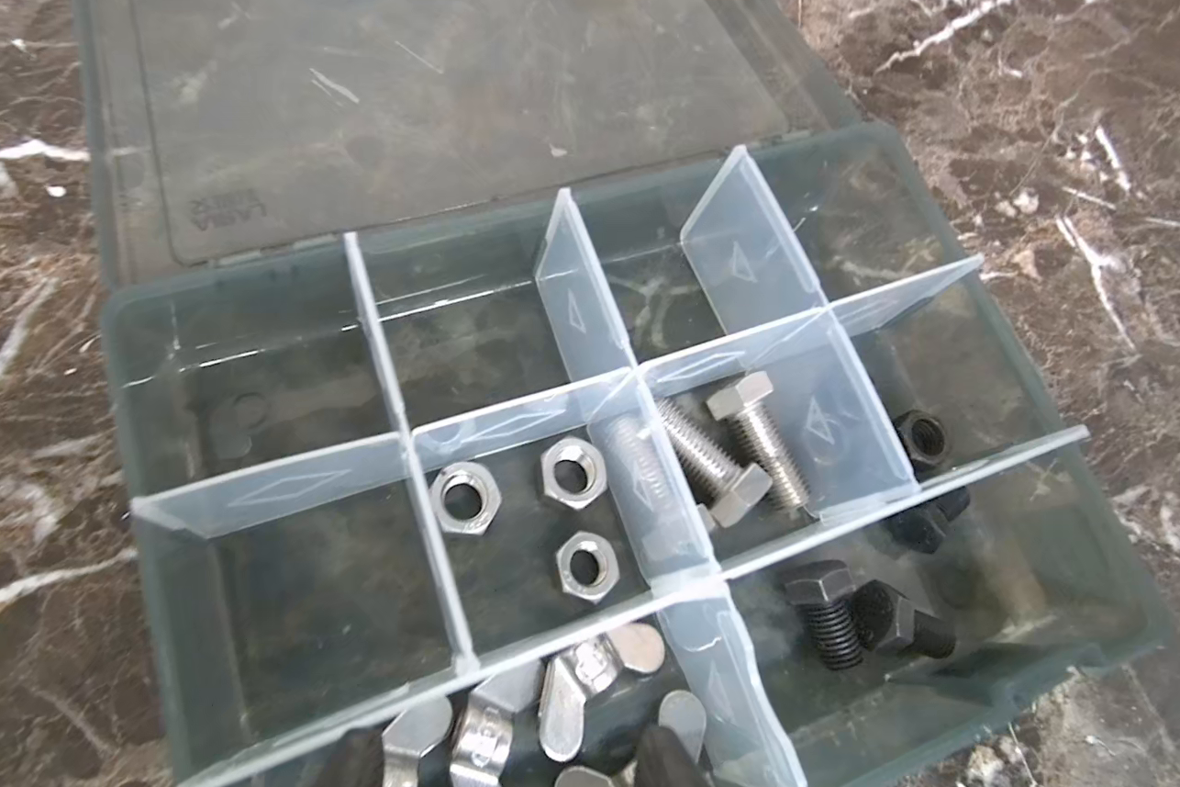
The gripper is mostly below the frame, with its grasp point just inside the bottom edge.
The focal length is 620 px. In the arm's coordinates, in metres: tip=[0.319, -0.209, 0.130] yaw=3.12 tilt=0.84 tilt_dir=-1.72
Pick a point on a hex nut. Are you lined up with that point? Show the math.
Hex nut: pixel (573, 448)
Going straight down, the gripper lands at: (453, 718)
Offset right in the picture ≈ 0.041 m
Offset up in the picture ≈ 0.085 m
Picture right, in the arm's axes = (cos(yaw), sin(yaw)) = (cos(3.12), sin(3.12)) = (-1.000, 0.022)
Picture up, in the arm's axes = (-sin(yaw), cos(yaw)) = (-0.022, -1.000)
Move = offset right × picture right + offset up × picture up = 0.041 × (-1.000, 0.022) + 0.085 × (-0.022, -1.000) = (-0.043, -0.084) m
Target = tip + move = (0.319, -0.209) + (-0.043, -0.084) = (0.276, -0.293) m
Distance to move = √((-0.043)² + (-0.084)²) = 0.094 m
Lined up (within 0.02 m)? 0.094 ≥ 0.02, so no
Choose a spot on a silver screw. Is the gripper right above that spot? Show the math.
Silver screw: pixel (738, 402)
Going straight down, the gripper lands at: (453, 718)
Offset right in the picture ≈ 0.102 m
Offset up in the picture ≈ 0.100 m
Picture right, in the arm's axes = (cos(yaw), sin(yaw)) = (cos(3.12), sin(3.12)) = (-1.000, 0.022)
Picture up, in the arm's axes = (-sin(yaw), cos(yaw)) = (-0.022, -1.000)
Move = offset right × picture right + offset up × picture up = 0.102 × (-1.000, 0.022) + 0.100 × (-0.022, -1.000) = (-0.104, -0.098) m
Target = tip + move = (0.319, -0.209) + (-0.104, -0.098) = (0.215, -0.307) m
Distance to move = √((-0.104)² + (-0.098)²) = 0.143 m
Lined up (within 0.02 m)? 0.143 ≥ 0.02, so no
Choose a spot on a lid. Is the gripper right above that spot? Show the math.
Lid: pixel (359, 54)
Going straight down, the gripper lands at: (453, 718)
Offset right in the picture ≈ -0.051 m
Offset up in the picture ≈ 0.260 m
Picture right, in the arm's axes = (cos(yaw), sin(yaw)) = (cos(3.12), sin(3.12)) = (-1.000, 0.022)
Picture up, in the arm's axes = (-sin(yaw), cos(yaw)) = (-0.022, -1.000)
Move = offset right × picture right + offset up × picture up = -0.051 × (-1.000, 0.022) + 0.260 × (-0.022, -1.000) = (0.045, -0.261) m
Target = tip + move = (0.319, -0.209) + (0.045, -0.261) = (0.364, -0.470) m
Distance to move = √(0.045² + (-0.261)²) = 0.265 m
Lined up (within 0.02 m)? 0.265 ≥ 0.02, so no
